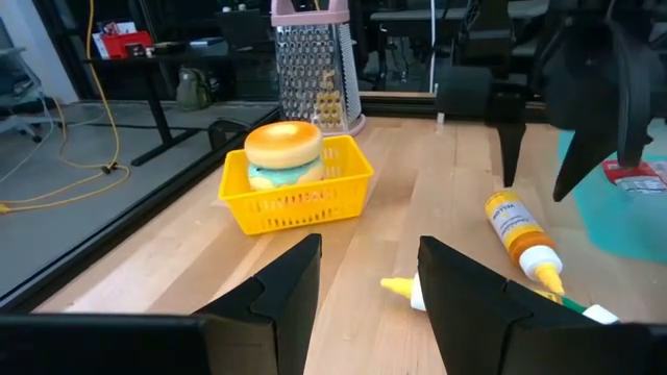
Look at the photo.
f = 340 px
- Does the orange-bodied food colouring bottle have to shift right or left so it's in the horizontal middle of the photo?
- left
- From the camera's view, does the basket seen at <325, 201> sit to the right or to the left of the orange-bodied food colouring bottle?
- left
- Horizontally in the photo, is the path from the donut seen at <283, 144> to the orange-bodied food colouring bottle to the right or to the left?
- right
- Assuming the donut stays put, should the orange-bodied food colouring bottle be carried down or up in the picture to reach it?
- up
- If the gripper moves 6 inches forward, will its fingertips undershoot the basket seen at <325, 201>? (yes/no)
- yes
